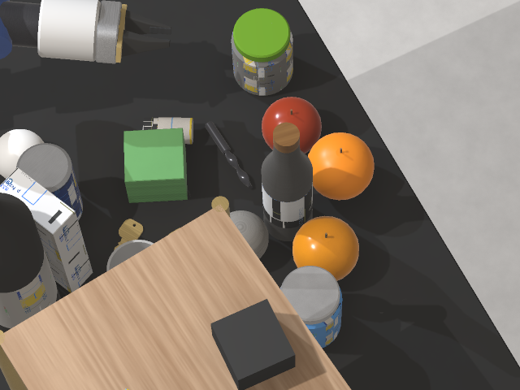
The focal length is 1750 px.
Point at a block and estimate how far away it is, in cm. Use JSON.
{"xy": [253, 344], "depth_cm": 172.6}
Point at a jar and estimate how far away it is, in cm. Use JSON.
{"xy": [315, 301], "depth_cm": 200.8}
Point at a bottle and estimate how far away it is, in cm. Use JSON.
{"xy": [287, 184], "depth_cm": 201.1}
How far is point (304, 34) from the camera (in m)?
2.269
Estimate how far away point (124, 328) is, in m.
1.774
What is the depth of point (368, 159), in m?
2.122
